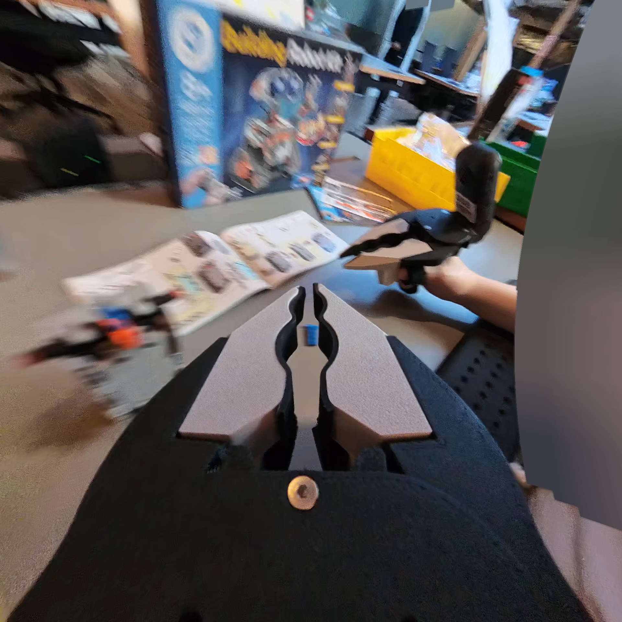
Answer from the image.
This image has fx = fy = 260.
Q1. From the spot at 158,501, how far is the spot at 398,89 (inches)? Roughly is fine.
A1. 137 in

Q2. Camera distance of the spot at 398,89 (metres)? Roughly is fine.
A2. 2.58 m

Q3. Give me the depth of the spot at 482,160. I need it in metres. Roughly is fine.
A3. 0.25 m

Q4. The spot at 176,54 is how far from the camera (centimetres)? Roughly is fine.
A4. 28 cm

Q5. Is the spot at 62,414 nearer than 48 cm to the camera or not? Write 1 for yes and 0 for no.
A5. 1

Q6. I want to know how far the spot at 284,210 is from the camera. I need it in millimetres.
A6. 480 mm

